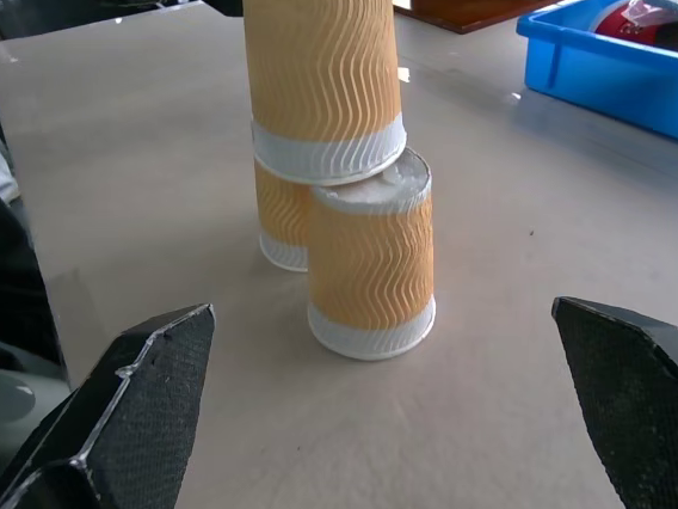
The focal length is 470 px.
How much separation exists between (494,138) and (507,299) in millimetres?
186

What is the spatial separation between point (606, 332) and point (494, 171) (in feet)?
0.958

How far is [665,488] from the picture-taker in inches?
2.63

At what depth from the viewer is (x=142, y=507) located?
0.066 metres

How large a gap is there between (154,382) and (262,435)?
0.146 metres

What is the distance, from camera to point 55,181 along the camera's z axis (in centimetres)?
36.6

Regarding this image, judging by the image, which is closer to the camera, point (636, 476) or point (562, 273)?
point (636, 476)

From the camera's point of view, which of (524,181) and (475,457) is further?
(524,181)

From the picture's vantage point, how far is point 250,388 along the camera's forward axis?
0.223 m

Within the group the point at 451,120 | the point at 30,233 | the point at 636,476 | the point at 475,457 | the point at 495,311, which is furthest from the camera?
the point at 451,120

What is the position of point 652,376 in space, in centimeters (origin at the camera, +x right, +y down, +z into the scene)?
(4.7, 1.8, 6.9)

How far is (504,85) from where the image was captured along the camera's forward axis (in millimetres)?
464

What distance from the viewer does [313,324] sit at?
0.242 metres

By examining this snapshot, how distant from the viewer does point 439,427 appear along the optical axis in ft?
0.671

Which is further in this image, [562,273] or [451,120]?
[451,120]

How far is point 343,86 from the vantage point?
179mm

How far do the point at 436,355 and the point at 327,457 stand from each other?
7.3cm

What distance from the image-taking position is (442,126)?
411 millimetres

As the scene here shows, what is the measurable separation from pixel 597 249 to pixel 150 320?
278 millimetres

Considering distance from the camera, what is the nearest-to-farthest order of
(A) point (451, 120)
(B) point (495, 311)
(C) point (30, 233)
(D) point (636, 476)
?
(D) point (636, 476) < (B) point (495, 311) < (C) point (30, 233) < (A) point (451, 120)

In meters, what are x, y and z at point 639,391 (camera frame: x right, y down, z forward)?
(0.047, 0.021, 0.072)

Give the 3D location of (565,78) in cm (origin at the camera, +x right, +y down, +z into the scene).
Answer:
(20.2, -15.7, 41.8)
